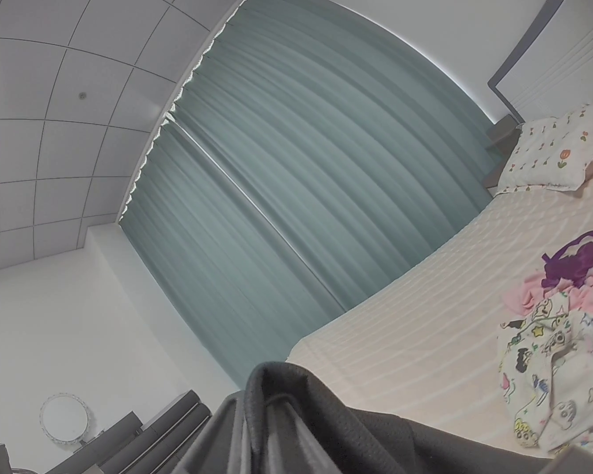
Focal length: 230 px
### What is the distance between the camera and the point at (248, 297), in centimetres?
205.7 centimetres.

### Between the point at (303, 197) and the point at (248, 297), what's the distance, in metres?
1.038 metres.

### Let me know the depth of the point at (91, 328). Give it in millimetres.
1742 millimetres.

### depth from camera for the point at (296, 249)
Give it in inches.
72.4 inches.

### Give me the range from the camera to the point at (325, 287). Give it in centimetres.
179.5 centimetres.

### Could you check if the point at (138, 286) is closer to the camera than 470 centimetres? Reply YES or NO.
YES.

